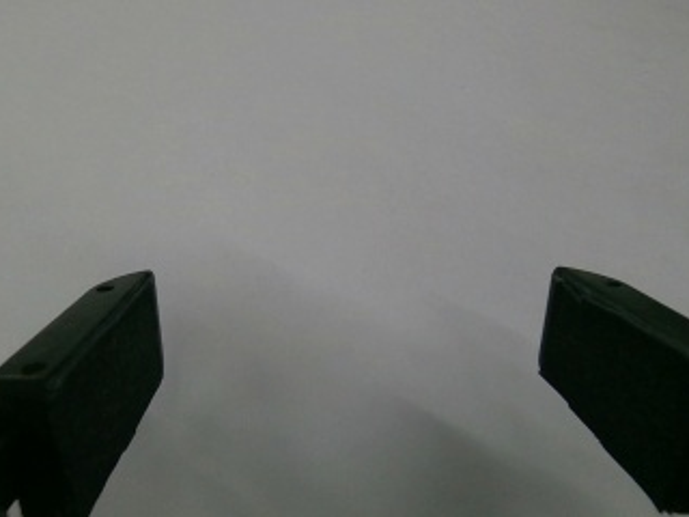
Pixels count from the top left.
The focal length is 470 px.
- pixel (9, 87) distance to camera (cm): 16.2
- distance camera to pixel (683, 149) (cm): 21.7
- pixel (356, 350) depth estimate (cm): 12.9
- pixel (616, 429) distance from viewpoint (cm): 7.9
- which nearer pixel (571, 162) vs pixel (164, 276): pixel (164, 276)
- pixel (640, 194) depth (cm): 19.2
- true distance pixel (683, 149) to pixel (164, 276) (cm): 22.5
